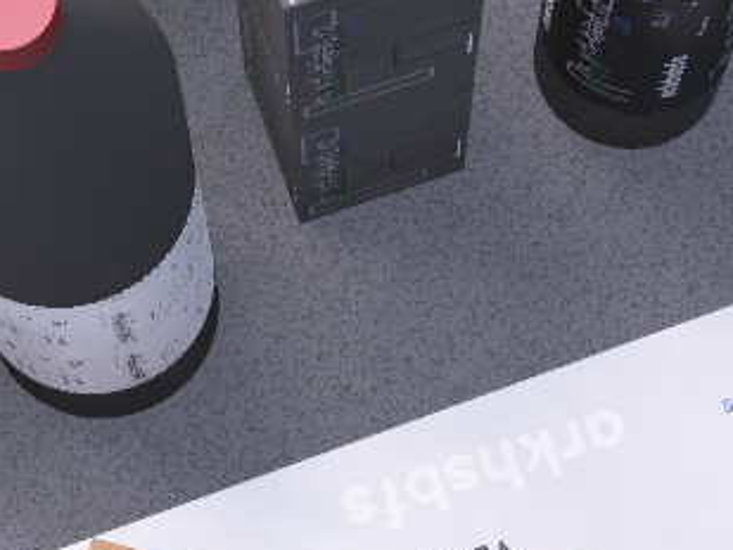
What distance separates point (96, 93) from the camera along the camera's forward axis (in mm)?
765

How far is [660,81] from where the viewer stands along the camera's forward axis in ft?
3.186

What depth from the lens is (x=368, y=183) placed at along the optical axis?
1.016m

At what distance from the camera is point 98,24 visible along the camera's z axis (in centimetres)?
76.9
